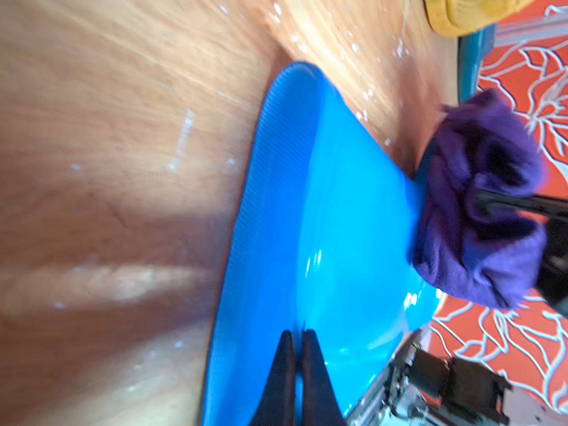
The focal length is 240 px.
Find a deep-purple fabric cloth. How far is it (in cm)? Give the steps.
Location: (477, 250)
Edges: (471, 301), (500, 101)
Span in the image = sqrt((500 - 471)**2 + (301 - 101)**2) = 202 px
True span ~ 15.8 cm
Depth = focal length * true span / span in the image = 240 * 15.8 / 202 = 18.8 cm
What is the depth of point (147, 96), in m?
0.07
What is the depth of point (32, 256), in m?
0.06
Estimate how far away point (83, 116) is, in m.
0.06
